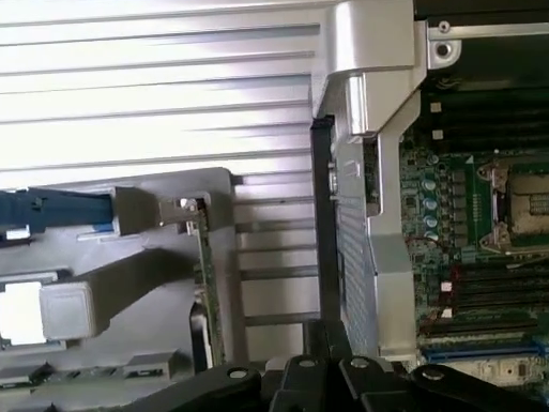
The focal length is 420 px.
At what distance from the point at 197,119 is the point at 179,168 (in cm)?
4.3

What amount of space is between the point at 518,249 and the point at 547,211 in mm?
39

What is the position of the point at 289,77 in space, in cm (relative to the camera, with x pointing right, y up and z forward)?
(1.3, 10.6, 34.8)

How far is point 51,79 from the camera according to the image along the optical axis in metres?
0.356

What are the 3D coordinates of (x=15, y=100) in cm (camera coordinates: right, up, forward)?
(-21.5, 8.8, 35.7)

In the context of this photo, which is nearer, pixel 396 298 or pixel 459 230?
pixel 396 298

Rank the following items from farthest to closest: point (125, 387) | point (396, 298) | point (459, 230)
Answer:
1. point (125, 387)
2. point (459, 230)
3. point (396, 298)

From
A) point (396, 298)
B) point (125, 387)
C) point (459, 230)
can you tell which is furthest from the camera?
point (125, 387)

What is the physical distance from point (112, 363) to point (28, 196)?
19.0cm

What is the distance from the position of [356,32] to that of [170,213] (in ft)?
0.611

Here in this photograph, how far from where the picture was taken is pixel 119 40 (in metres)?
0.353

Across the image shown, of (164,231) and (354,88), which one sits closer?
(354,88)

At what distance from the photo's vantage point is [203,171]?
1.152 ft

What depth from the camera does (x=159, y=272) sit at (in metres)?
0.342

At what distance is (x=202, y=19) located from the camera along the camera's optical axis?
13.78 inches

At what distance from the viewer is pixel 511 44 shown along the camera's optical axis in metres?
0.197

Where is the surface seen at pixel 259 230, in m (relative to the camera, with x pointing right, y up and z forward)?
(-0.012, -0.021, 0.352)

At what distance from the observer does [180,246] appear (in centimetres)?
35.0

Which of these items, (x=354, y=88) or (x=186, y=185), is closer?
(x=354, y=88)

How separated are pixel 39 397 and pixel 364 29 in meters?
0.368

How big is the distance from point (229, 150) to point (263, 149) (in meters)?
0.028

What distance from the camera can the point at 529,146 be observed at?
12.76 inches

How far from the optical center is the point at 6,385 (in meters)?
0.336
